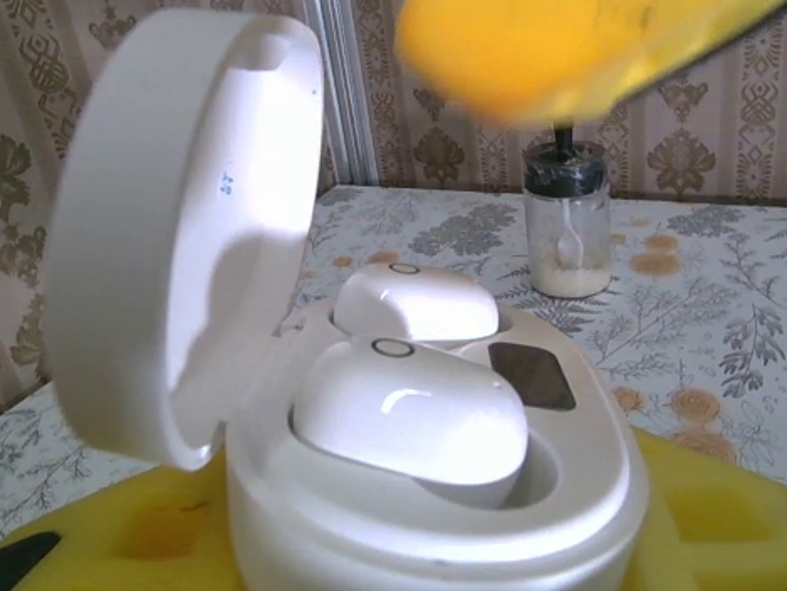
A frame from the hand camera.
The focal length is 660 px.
Operator: If the earbud near x=400, y=299 tows the jar behind it, which way is the pair heading in the image, left or right?
Robot: Left.
Operator: From the camera's view, which side of the earbud near x=400, y=299 faces away from the jar, right or left, so a sideways reach there won't hit the jar?
Robot: Left.
Operator: First claim: the earbud near x=400, y=299 is not nearer the camera than the jar. Second claim: the jar is not nearer the camera than the earbud near x=400, y=299. Which is mistaken, the second claim or the first claim?
Robot: The first claim.
Operator: Suppose you tipped the photo onto its side so its top edge faced right. Which of the earbud near x=400, y=299 or the jar would sit nearer the left edge?
Robot: The earbud.
Operator: Starting at the camera, which would the arm touch after the longer straight move, the jar or the earbud near x=400, y=299?
Robot: The jar.
